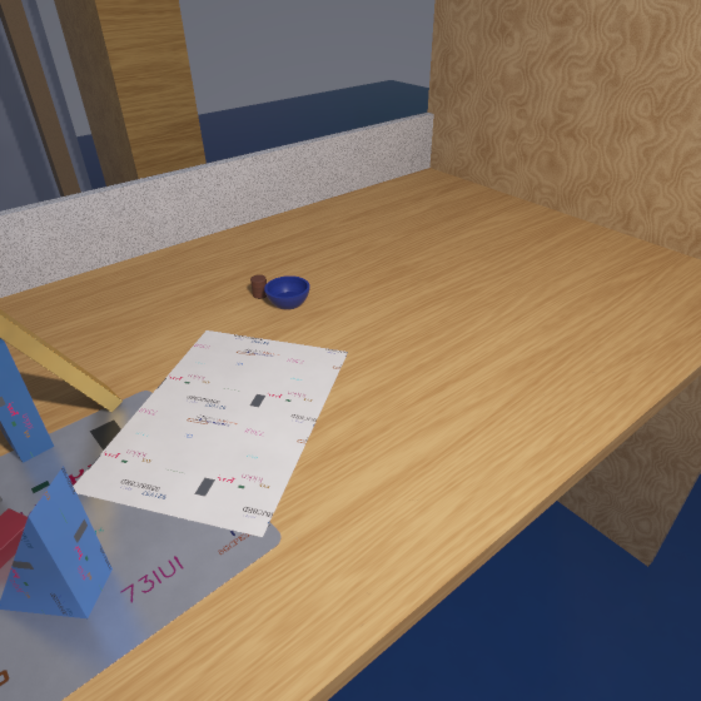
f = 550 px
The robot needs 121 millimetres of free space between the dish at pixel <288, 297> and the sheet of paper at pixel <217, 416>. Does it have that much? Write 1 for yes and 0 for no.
0
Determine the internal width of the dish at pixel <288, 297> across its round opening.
around 61 millimetres
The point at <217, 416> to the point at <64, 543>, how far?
around 246 millimetres
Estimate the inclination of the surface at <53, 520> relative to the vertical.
around 0°
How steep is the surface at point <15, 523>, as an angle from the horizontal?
around 1°
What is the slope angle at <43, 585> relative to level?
around 90°
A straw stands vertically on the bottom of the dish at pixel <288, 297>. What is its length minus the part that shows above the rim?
around 22 millimetres
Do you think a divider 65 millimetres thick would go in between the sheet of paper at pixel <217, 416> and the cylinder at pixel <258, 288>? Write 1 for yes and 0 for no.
1
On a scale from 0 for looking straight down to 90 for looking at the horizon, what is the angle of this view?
around 54°
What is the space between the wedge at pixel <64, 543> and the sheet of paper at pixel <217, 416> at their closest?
around 64 millimetres
